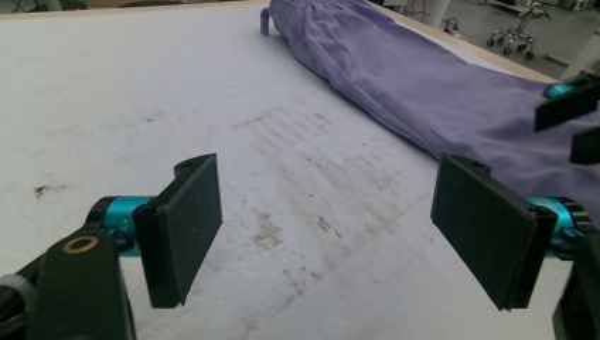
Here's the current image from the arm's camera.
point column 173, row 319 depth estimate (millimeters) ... 122
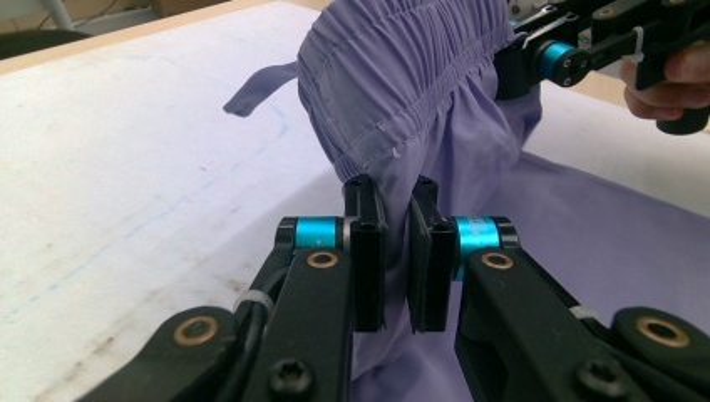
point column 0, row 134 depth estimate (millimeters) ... 212
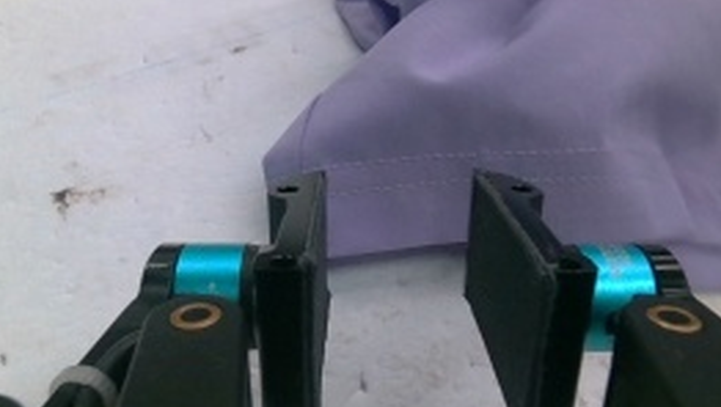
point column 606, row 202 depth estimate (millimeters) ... 129
